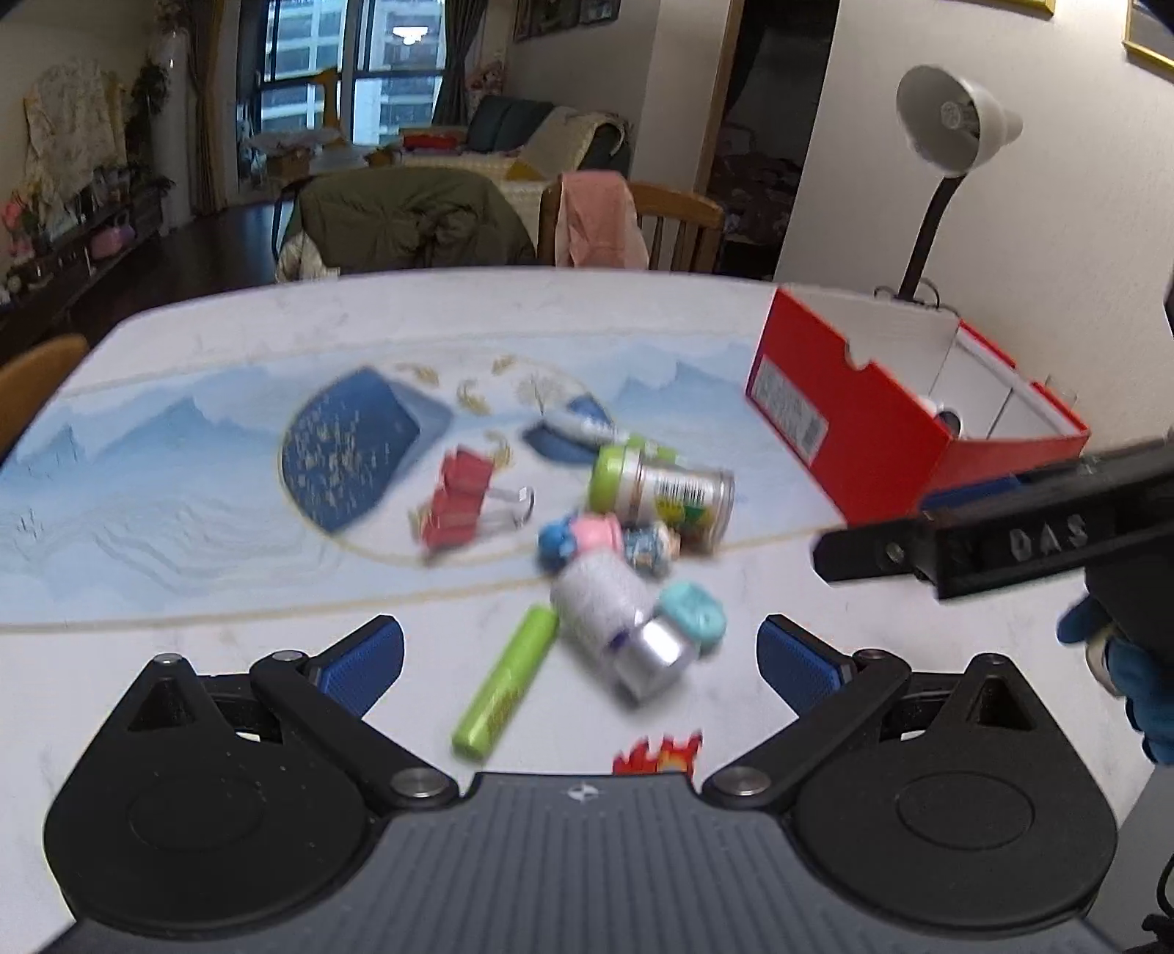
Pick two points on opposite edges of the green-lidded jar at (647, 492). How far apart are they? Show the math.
Real size ≈ 8.1 cm
Edges: (591, 478), (730, 514)
Size in pixels = √((730 - 591)² + (514 - 478)²) = 144 px
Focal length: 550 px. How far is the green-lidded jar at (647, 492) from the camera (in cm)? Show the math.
Depth = focal length · real size / size in pixels = 550 · 8.1 / 144 = 30.9 cm
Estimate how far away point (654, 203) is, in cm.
116.2
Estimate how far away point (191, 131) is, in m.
2.829
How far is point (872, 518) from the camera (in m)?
0.338
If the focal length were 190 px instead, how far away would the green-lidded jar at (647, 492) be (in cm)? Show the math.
Depth = focal length · real size / size in pixels = 190 · 8.1 / 144 = 10.7 cm
